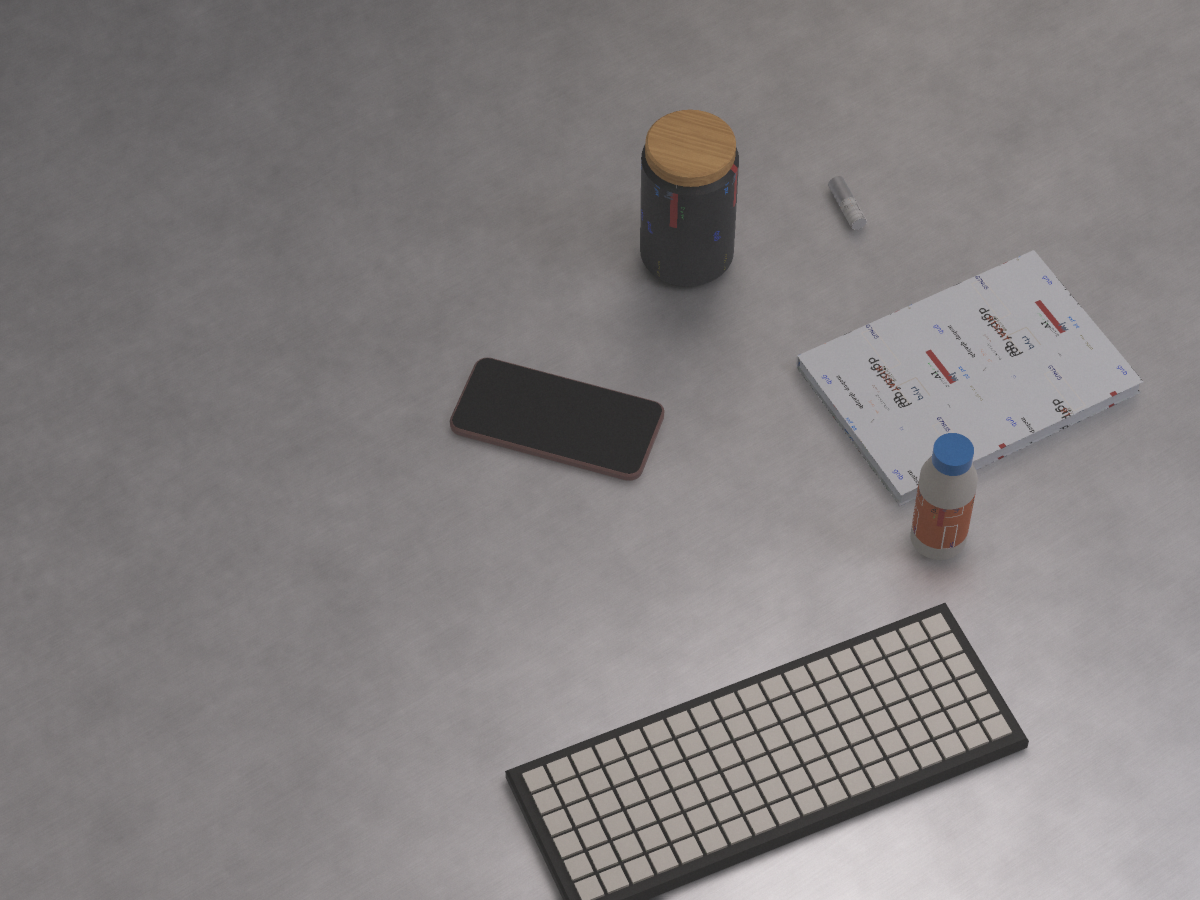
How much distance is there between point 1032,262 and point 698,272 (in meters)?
0.28

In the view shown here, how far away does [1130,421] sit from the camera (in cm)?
215.1

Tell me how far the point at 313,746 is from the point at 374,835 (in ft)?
0.29

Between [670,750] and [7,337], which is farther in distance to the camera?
[7,337]

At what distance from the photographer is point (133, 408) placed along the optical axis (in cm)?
216.2

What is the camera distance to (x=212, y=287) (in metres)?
2.23

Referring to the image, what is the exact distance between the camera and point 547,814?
1934 millimetres

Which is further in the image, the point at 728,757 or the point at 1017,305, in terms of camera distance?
the point at 1017,305

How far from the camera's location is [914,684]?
6.533 ft

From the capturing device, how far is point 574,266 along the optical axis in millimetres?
2245

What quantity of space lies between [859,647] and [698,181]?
39.2cm

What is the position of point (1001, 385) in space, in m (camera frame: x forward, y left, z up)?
(2.153, -0.319, 0.051)

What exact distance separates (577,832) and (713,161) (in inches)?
21.55

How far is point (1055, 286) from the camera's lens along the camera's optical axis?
2211 mm

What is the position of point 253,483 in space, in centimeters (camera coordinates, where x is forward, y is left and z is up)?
(211.9, 27.1, -2.6)

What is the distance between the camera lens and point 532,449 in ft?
6.98

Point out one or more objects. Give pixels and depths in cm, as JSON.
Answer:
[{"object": "jar", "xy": [688, 198], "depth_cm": 213.6}, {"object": "keyboard", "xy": [765, 761], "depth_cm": 195.4}]

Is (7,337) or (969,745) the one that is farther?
(7,337)
